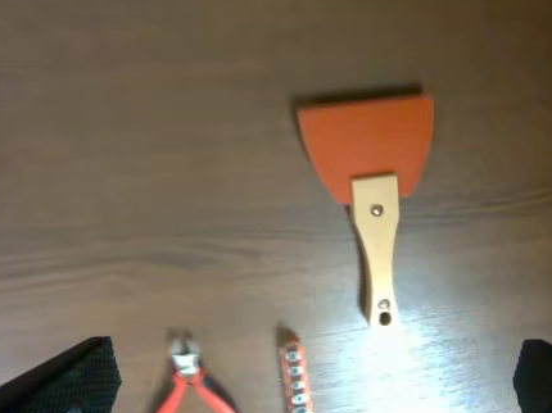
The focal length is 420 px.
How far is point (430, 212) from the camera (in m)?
0.332
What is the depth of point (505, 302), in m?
0.358
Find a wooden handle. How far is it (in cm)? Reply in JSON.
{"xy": [374, 189], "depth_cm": 30.5}
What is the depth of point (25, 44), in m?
0.269
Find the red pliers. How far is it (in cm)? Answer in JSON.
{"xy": [189, 370], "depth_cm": 31.8}
